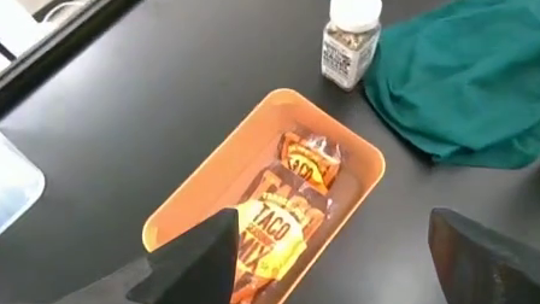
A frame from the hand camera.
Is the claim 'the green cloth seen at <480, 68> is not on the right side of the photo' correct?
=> No.
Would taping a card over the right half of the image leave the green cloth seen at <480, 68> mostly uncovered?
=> No.
